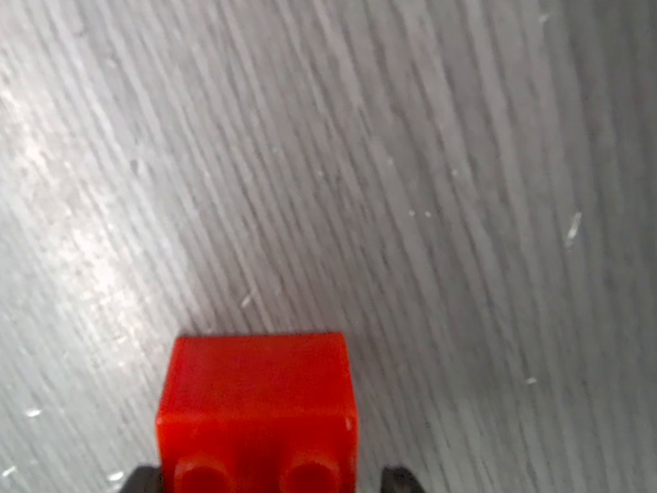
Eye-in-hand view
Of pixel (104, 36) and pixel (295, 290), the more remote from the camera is pixel (295, 290).
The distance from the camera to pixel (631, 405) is 0.119 metres.
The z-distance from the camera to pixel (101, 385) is 0.108 metres.
